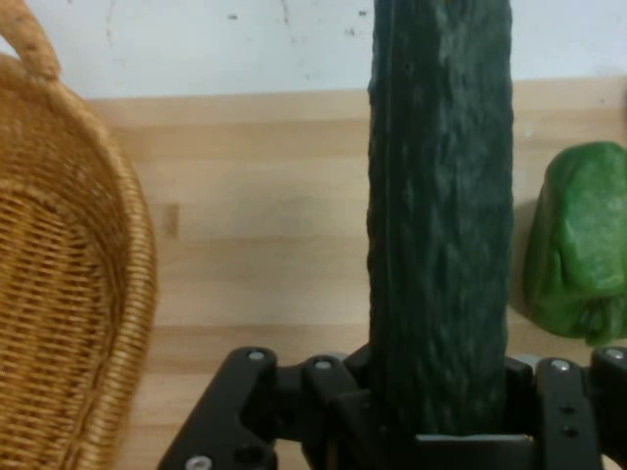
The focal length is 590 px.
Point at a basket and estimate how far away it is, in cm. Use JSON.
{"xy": [60, 293], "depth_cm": 31.7}
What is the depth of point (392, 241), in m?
0.120
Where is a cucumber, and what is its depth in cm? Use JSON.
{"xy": [442, 215], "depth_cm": 11.6}
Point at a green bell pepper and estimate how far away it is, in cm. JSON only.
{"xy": [579, 246], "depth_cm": 24.1}
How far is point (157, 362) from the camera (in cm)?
30.2
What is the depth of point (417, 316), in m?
0.118
